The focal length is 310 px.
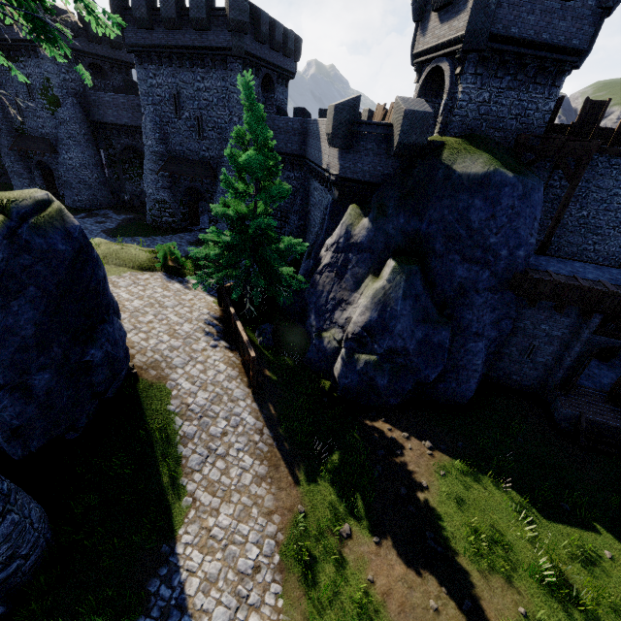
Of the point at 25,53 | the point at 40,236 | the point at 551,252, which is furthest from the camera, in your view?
the point at 25,53

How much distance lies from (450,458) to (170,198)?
31.2 meters

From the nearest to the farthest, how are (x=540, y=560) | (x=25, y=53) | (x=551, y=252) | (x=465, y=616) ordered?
(x=465, y=616) < (x=540, y=560) < (x=551, y=252) < (x=25, y=53)

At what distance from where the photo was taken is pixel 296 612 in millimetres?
7840

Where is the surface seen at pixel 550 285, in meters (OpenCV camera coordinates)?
(10.01, -1.03, 12.95)

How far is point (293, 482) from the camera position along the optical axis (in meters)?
10.4

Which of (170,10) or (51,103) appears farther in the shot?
(51,103)

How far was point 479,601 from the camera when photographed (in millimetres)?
8281

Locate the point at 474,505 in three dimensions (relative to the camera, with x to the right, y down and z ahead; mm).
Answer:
(5491, 6496, 10367)

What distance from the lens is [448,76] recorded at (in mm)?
14102

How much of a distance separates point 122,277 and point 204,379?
326 inches

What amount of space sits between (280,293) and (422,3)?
52.7 feet

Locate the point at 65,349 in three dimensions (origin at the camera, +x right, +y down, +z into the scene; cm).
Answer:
(-555, 89, 703)

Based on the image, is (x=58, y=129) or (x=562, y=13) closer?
(x=562, y=13)

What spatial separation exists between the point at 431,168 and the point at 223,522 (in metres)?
15.5

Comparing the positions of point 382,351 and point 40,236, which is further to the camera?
point 382,351

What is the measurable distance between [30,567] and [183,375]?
621 centimetres

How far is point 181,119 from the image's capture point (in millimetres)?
26656

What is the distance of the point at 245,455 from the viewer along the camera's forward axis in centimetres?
1059

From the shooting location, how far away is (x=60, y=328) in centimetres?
677

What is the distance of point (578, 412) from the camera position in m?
13.3

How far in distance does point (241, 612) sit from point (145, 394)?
7.05m

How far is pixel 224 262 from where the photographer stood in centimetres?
1346
